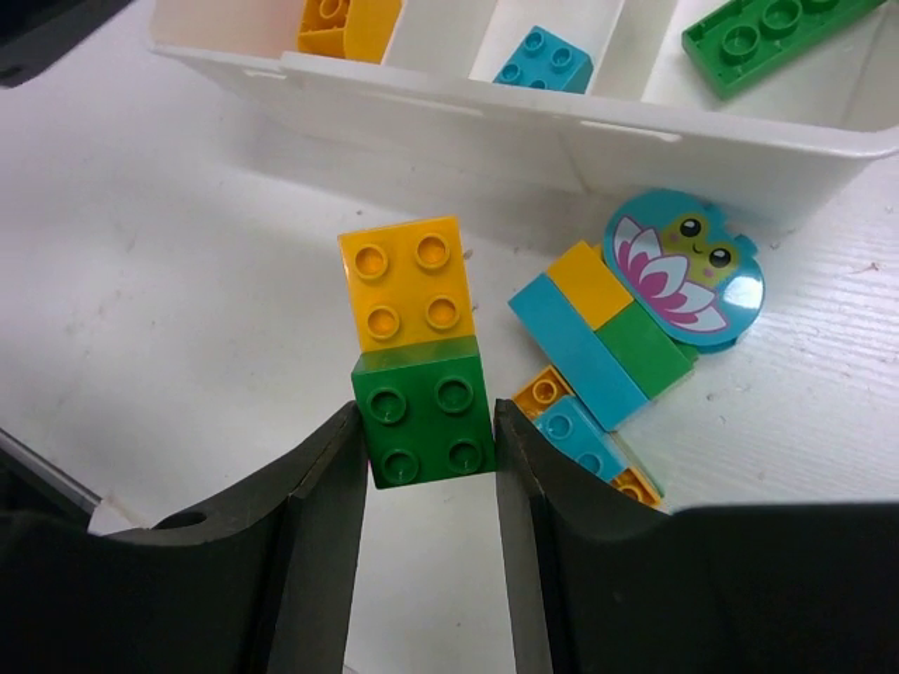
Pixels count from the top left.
1. If the wrist rolled 180 degrees so the camera is upside down, would the yellow lego at (408, 281) show up to the left or right of the yellow brick at (548, 386)?
Right
2. If the camera focused exactly on the yellow lego at (408, 281), would the yellow brick at (548, 386) be blurred because it lies behind the focus or in front of the focus?
Behind the focus
3. If the green lego at (419, 392) were perfectly sharp in this shot, would any blur on the yellow brick at (548, 386) come from it being in front of the focus or behind the focus?
Behind the focus
4. If the camera image were flipped horizontally, on which side of the yellow lego at (408, 281) would the yellow brick at (548, 386) appear, left or right?
Left
